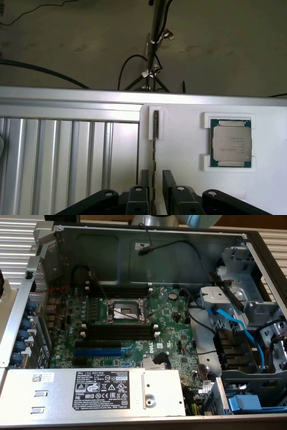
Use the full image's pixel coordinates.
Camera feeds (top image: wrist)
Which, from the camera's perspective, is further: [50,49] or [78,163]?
[50,49]

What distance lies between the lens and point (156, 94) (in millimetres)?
213

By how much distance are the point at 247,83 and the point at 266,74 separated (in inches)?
5.47

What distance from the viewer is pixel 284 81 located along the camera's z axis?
1.10 m

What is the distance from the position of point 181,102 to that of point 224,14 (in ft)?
3.99

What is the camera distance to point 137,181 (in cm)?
20.6

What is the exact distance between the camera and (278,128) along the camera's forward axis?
20.4 centimetres

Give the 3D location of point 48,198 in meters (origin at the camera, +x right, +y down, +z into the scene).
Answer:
(-0.110, 0.104, 0.203)

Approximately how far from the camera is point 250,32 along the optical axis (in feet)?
3.71

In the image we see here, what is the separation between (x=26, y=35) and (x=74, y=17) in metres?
0.32

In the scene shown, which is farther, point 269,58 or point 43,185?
point 269,58

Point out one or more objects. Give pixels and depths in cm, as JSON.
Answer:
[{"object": "white holder", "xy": [159, 127], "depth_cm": 18.1}]

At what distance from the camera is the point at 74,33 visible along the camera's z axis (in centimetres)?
109.6

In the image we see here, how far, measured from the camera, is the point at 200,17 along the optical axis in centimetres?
113.1

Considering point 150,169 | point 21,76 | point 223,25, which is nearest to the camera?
point 150,169

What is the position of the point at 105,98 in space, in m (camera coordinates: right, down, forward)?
(-0.044, -0.013, 0.212)

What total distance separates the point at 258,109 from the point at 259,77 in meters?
1.09

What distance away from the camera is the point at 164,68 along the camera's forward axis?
1085 millimetres
